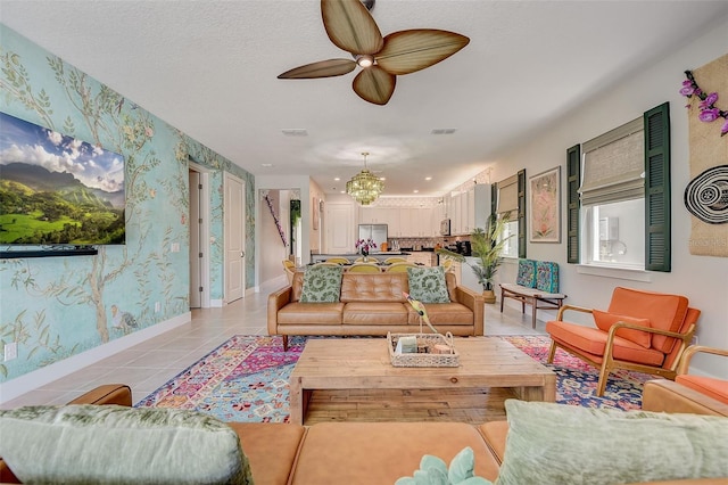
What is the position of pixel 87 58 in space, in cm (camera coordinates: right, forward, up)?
(-240, 271, 159)

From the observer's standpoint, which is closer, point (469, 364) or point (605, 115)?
point (469, 364)

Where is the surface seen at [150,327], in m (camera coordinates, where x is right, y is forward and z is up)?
(-2.60, 3.82, -1.03)

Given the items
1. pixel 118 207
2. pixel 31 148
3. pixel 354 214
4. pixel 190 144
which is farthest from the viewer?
pixel 354 214

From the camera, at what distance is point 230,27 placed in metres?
2.29

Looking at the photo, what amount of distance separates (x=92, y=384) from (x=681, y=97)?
5.46 metres

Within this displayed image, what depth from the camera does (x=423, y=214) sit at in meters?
10.6

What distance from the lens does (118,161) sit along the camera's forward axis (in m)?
3.25

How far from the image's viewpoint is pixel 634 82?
10.1ft

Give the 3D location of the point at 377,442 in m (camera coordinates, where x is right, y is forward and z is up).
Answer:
(0.05, 1.11, -0.71)

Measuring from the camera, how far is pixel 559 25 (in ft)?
7.50

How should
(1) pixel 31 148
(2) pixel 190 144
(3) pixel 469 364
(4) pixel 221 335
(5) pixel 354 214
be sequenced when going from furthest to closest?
1. (5) pixel 354 214
2. (2) pixel 190 144
3. (4) pixel 221 335
4. (1) pixel 31 148
5. (3) pixel 469 364

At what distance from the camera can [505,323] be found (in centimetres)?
438

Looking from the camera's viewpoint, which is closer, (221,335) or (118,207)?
(118,207)

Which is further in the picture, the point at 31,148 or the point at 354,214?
the point at 354,214

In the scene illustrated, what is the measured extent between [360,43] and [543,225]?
3941 millimetres

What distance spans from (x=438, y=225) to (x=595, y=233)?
6.29m

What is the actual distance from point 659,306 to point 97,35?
485cm

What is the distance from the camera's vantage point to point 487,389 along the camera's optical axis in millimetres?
2439

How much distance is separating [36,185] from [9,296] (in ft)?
2.83

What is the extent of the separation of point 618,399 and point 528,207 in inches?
130

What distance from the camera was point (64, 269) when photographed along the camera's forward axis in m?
2.76

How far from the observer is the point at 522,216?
5.15 metres
